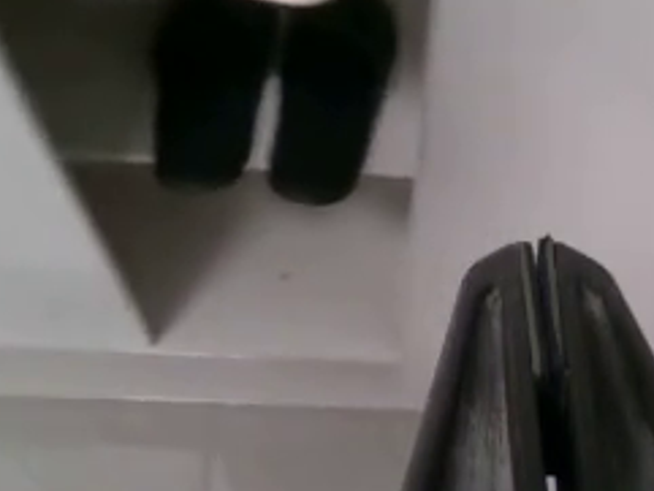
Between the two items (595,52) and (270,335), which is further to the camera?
(270,335)

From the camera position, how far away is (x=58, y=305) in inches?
34.67

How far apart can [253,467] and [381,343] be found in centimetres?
23.7

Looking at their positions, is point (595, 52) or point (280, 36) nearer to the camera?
point (595, 52)

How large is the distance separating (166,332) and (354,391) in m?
0.236

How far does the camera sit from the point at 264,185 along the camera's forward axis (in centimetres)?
103.9

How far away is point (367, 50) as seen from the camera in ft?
2.608

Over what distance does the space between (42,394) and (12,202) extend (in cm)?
41.9

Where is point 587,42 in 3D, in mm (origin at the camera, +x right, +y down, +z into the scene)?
(103, -80, 346)

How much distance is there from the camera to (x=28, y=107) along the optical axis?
2.062 ft

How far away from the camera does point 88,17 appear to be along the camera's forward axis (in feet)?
2.774

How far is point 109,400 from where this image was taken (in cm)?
110.9

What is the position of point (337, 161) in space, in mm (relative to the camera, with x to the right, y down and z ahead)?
(12, -70, 769)

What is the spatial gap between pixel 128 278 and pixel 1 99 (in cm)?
40.1

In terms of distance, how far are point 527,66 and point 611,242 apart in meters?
0.094

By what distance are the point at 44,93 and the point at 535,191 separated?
0.504 metres

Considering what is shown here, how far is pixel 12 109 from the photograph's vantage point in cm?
62.2

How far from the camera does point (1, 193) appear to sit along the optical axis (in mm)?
715

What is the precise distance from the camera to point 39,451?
1080mm

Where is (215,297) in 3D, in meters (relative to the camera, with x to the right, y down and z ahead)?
(-0.115, 0.057, 0.987)
